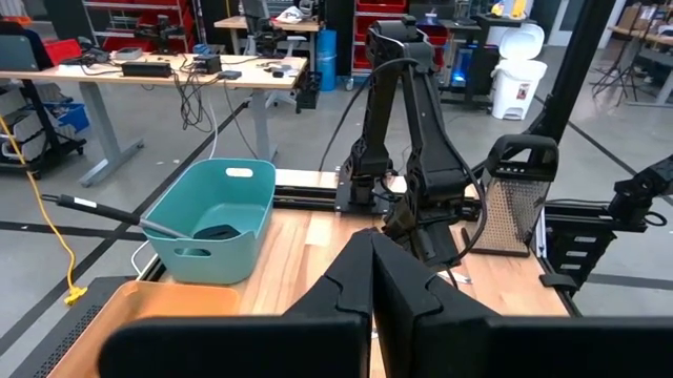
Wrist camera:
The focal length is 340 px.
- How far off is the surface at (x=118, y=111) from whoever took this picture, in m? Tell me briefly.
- About 3.63 m.
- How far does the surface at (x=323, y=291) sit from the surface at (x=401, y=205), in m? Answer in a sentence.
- The distance is about 0.49 m.
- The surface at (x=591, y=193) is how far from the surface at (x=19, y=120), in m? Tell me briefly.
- Close to 4.05 m.
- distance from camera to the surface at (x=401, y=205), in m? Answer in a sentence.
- The camera is 0.55 m from the surface at (x=401, y=205).
